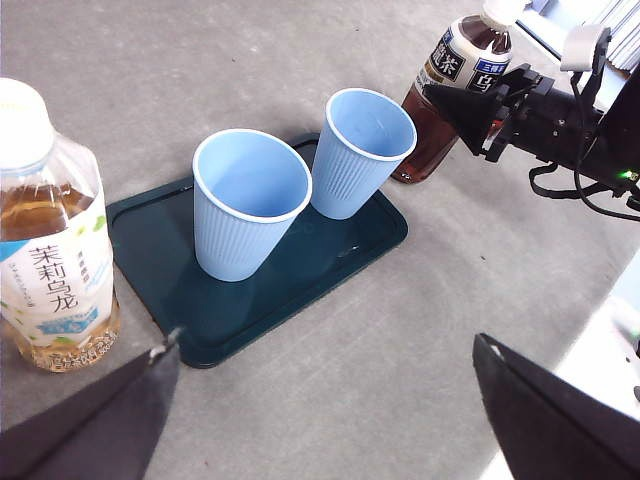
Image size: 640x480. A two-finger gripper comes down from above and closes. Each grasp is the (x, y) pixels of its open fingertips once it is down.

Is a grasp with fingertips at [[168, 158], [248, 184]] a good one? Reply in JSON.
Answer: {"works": true}

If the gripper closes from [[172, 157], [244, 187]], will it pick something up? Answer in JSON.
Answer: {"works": true}

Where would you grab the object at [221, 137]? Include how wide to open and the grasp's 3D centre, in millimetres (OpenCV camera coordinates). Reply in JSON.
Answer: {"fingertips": [[179, 196], [299, 237]], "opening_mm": 90, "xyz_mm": [-63, -17, 330]}

